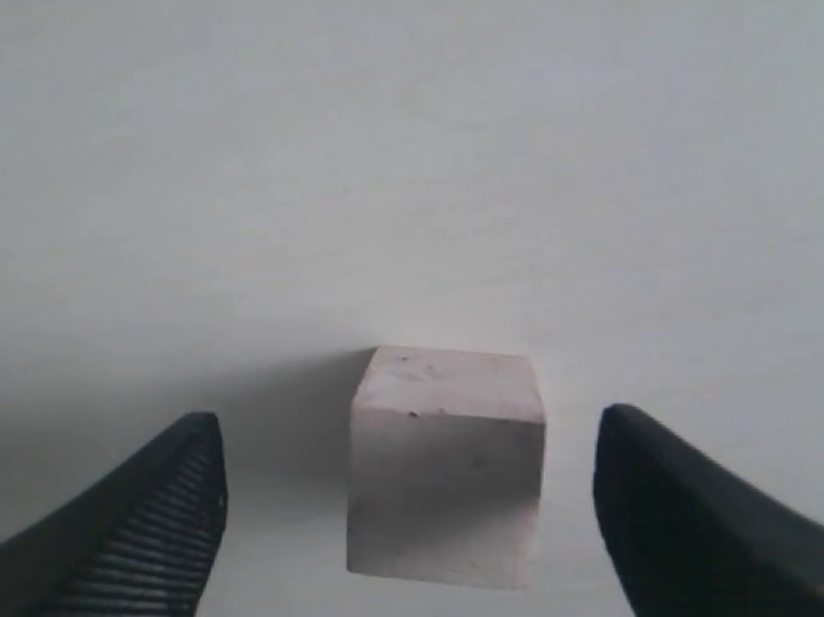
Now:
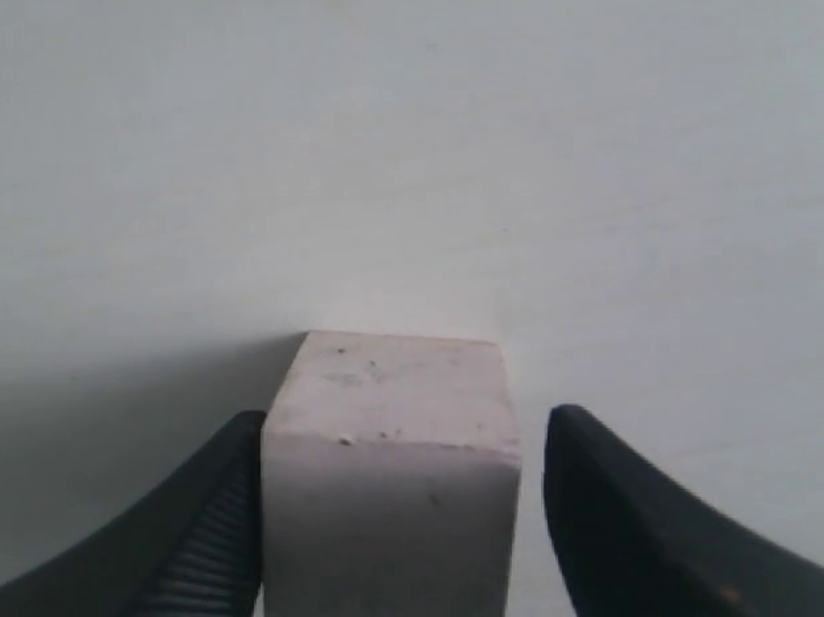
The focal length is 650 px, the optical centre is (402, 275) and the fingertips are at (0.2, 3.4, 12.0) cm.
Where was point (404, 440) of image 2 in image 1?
[458, 414]
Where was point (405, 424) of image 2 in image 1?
[458, 405]
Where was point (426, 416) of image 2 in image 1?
[474, 401]
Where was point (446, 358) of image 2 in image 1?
[487, 366]
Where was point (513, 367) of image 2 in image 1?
[542, 374]
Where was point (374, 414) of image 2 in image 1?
[434, 398]
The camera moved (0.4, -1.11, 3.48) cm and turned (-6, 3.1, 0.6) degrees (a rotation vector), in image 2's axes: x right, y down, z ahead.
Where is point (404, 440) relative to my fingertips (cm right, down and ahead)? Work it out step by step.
Match in image 1: (458, 414)
Lens distortion: small
With the camera's turn undone = (458, 414) rotated by (6, -3.1, -0.6) degrees = (423, 343)
Parallax in y = 343 - 440 = -97 px
Pixels from centre = 343 - 275 = 68 px
Depth = (focal length × move down - pixels from centre × move ahead) / parallax = (650 × (-1.11) - 68 × 3.48) / (-97) = (-721.5 - 236.64) / (-97) = -958.14 / (-97) = 9.9 cm
Right of the camera = (x - centre x) × depth / focal length = (404 - 402) × 9.9 / 650 = 0.0 cm
Down from the camera = (y - centre y) × depth / focal length = (440 - 275) × 9.9 / 650 = 2.5 cm
From the fingertips = (right, down, depth) - fingertips = (0.0, 2.5, 9.9) - (0.2, 3.4, 12.0) = (-0.2, -0.9, -2.1) cm
Between the fingers? maybe
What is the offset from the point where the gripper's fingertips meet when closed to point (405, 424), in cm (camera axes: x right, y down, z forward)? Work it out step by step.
Match in image 1: (458, 405)
Lens distortion: small
With the camera's turn undone = (458, 405) rotated by (6, -3.1, -0.6) degrees = (423, 335)
Parallax in y = 335 - 424 = -89 px
Pixels from centre = 335 - 275 = 60 px
Depth = (focal length × move down - pixels from centre × move ahead) / parallax = (650 × (-1.11) - 60 × 3.48) / (-89) = (-721.5 - 208.8) / (-89) = -930.3 / (-89) = 10.5 cm
Right of the camera = (x - centre x) × depth / focal length = (405 - 402) × 10.5 / 650 = 0.0 cm
Down from the camera = (y - centre y) × depth / focal length = (424 - 275) × 10.5 / 650 = 2.4 cm
From the fingertips = (right, down, depth) - fingertips = (0.0, 2.4, 10.5) - (0.2, 3.4, 12.0) = (-0.2, -1.0, -1.5) cm
Between the fingers? maybe
